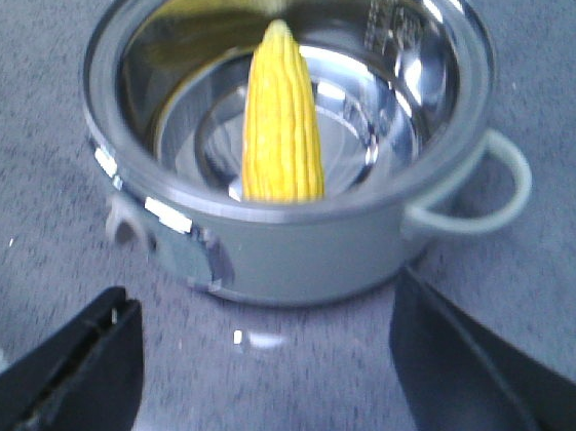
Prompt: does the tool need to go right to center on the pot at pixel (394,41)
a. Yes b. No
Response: a

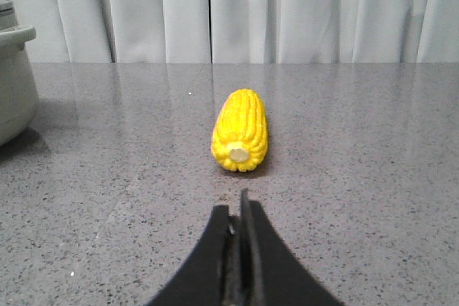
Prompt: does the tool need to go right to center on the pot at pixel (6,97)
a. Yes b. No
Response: b

